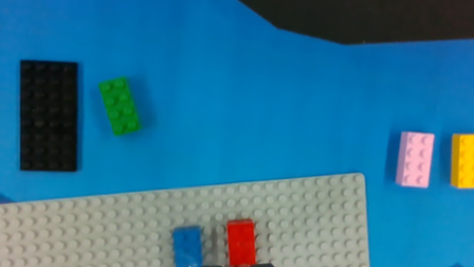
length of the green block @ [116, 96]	3.1 cm
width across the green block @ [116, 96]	1.6 cm
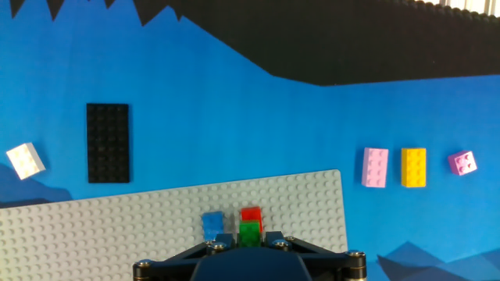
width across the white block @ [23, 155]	2.0 cm
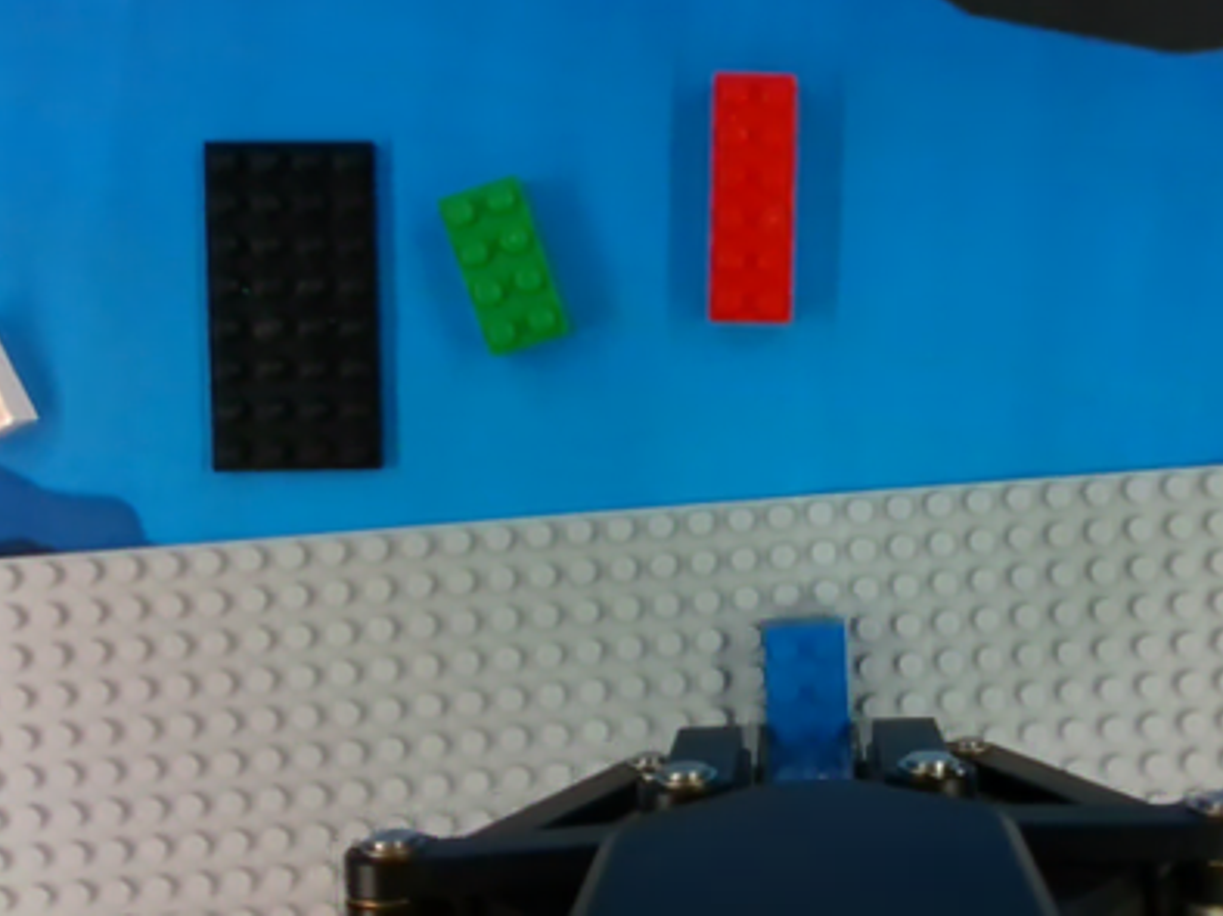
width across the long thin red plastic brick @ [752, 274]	1.6 cm
